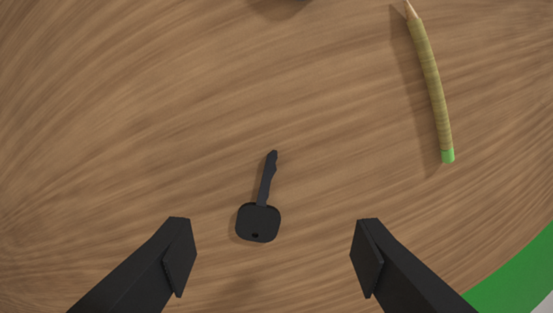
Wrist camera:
In the approach direction, what's the distance between the fingertips and the pen?
Answer:
1.2 inches
Should you shift left or right to be lined up with the pen?
Answer:
right
The point at x=161, y=195 or the key — which is the hand nearer to?
Answer:
the key
What is the projected distance from the fingertips to the point at x=225, y=32 along the approach direction?
Answer:
1.4 inches
up or down in the cam view to aim at the point at x=225, y=32
Answer:
up
What is the full left/right, up/down, forward/back move of the jaws toward the point at x=507, y=112?
Answer:
right by 6.7 inches, up by 2.2 inches, forward by 1.6 inches
